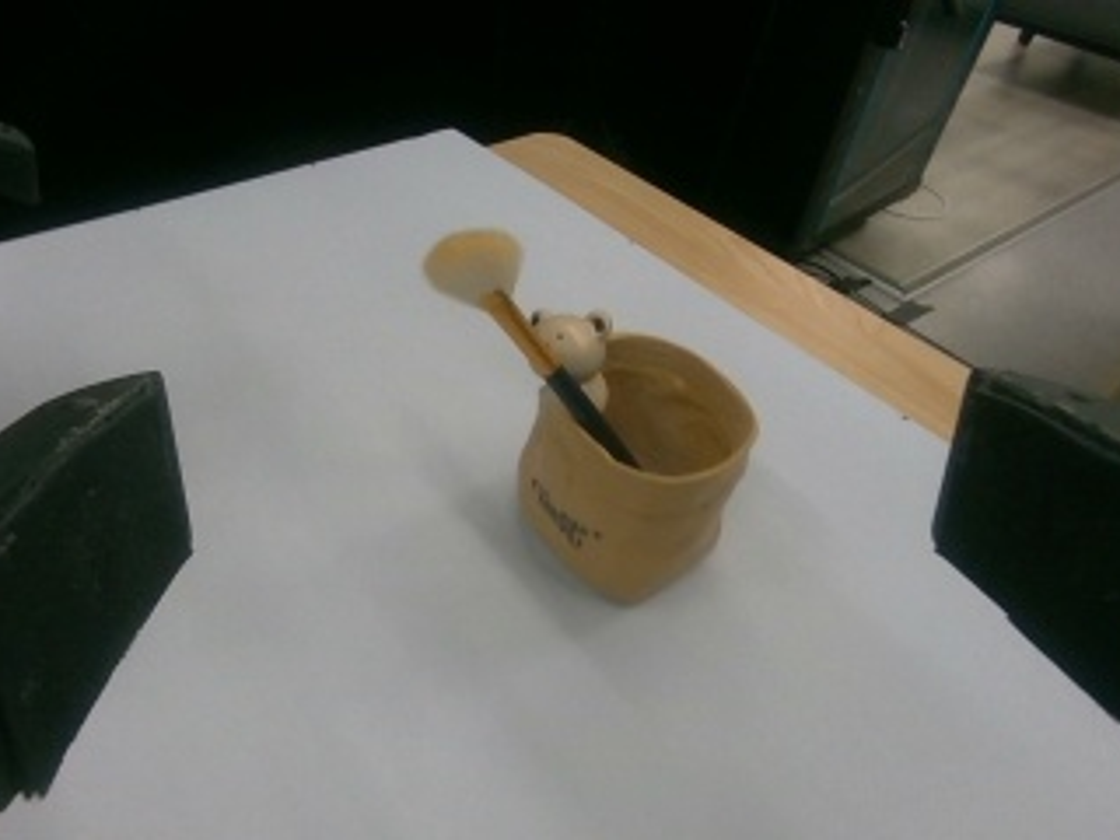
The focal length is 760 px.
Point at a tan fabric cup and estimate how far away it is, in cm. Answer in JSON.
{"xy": [628, 519], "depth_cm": 26.3}
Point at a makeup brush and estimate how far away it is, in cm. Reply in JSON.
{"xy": [474, 260], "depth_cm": 22.2}
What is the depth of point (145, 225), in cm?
48.1
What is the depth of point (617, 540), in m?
0.27
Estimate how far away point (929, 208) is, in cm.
208.7
